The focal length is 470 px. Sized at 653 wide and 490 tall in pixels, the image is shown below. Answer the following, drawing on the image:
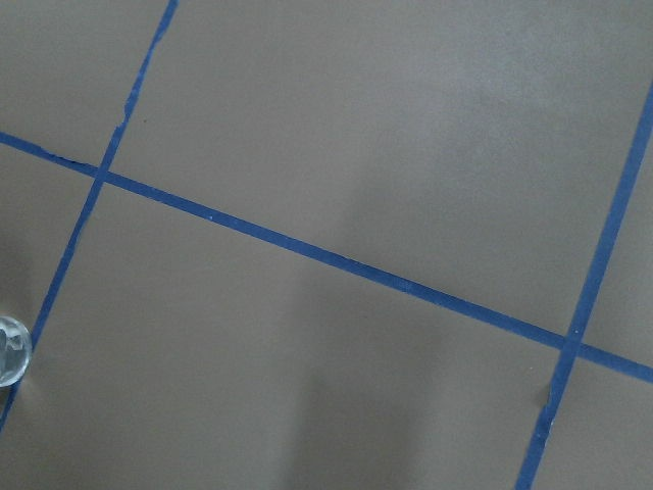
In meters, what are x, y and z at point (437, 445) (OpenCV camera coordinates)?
(0.078, 0.145, 0.337)

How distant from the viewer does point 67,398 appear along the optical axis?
0.395m

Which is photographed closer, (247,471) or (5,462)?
(247,471)

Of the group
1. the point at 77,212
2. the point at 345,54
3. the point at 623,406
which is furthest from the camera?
the point at 77,212

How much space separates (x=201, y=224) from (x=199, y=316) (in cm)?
7.6

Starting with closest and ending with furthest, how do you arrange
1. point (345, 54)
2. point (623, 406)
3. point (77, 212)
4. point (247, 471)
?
point (623, 406)
point (247, 471)
point (345, 54)
point (77, 212)

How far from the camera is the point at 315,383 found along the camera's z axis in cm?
35.9

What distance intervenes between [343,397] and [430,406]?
0.064m

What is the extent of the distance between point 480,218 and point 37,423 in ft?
1.312

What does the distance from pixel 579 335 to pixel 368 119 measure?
0.728ft

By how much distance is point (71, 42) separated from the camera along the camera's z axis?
0.440 meters

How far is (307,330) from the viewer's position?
0.365 meters

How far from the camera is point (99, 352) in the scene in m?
0.395

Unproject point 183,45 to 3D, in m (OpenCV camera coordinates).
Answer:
(-0.128, -0.175, 0.418)

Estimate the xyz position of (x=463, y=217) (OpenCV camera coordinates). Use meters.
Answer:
(0.102, -0.019, 0.354)

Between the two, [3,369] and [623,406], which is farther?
[3,369]

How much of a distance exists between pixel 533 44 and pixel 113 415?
17.47 inches

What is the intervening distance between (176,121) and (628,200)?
14.21 inches

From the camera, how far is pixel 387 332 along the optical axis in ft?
1.161

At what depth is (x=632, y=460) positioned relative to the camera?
31.4cm

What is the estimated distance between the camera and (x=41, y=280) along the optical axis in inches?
16.29

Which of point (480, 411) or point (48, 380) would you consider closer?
point (480, 411)

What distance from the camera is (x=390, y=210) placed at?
0.365 metres
